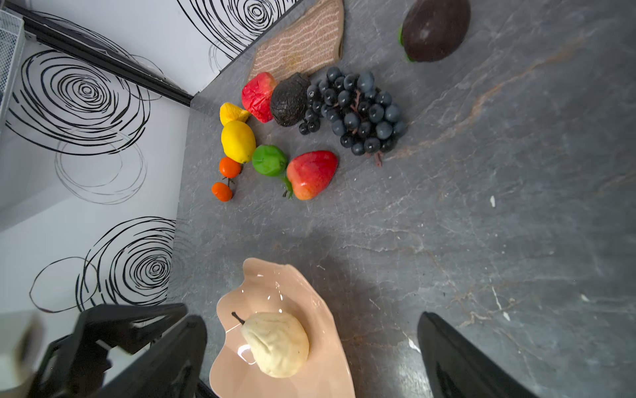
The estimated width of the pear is six centimetres.
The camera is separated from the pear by twenty-six centimetres.
